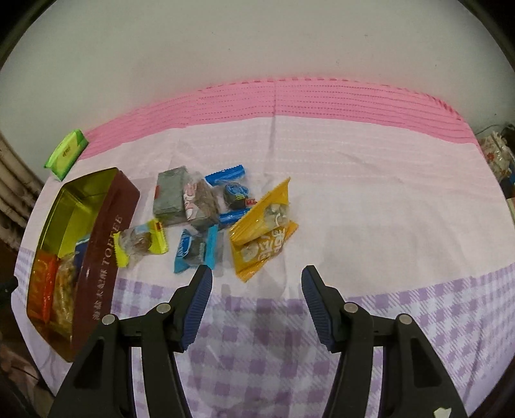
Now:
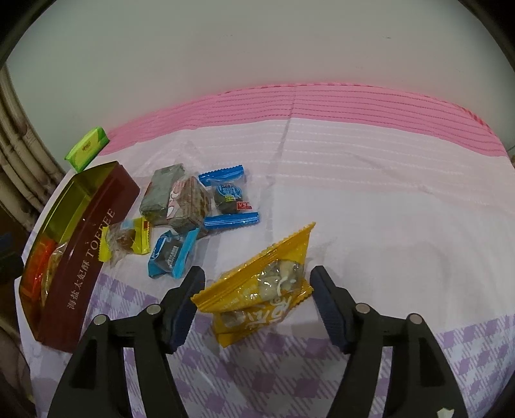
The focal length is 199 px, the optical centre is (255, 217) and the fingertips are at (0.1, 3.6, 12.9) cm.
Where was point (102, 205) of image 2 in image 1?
[111, 212]
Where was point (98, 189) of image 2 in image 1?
[104, 198]
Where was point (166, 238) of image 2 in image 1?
[191, 237]
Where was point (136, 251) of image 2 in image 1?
[155, 252]
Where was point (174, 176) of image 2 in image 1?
[182, 179]
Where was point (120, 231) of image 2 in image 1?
[137, 235]
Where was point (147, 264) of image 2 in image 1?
[173, 262]
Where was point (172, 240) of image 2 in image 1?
[195, 238]
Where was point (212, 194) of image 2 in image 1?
[219, 192]
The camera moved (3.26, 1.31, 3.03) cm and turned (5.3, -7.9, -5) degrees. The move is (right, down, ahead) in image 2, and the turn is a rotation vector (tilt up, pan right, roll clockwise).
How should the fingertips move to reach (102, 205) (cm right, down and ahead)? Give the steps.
In image 1: (111, 212)
Lens distortion: too large to triangulate
Depth ≈ 17.1 cm
Right of the camera ≈ -16.9 cm
Down from the camera ≈ -1.3 cm
Offset = (right, down, depth) - fingertips = (-16.9, -1.3, 17.1) - (0.1, 3.6, 12.9) = (-17.0, -4.9, 4.2) cm
Between the fingers? no
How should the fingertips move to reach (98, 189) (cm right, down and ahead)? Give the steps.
In image 1: (104, 198)
Lens distortion: too large to triangulate
Depth ≈ 16.5 cm
Right of the camera ≈ -17.1 cm
Down from the camera ≈ -3.0 cm
Offset = (right, down, depth) - fingertips = (-17.1, -3.0, 16.5) - (0.1, 3.6, 12.9) = (-17.2, -6.6, 3.6) cm
Between the fingers? no
